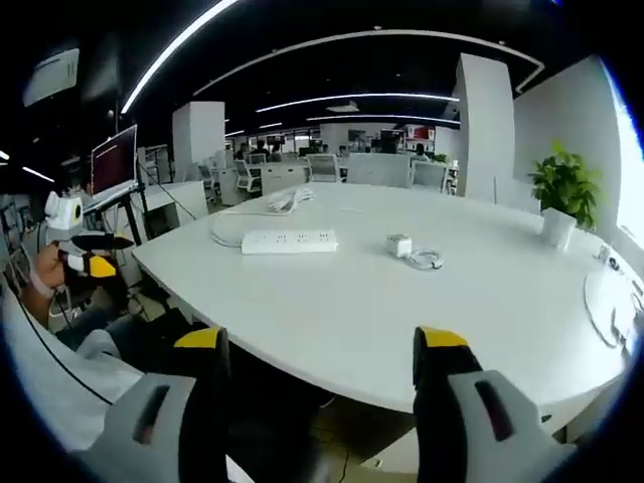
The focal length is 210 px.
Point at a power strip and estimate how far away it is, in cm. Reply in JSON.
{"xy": [267, 242], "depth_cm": 43.5}
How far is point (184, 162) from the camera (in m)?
3.845
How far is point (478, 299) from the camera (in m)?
0.263
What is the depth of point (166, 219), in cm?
188.6
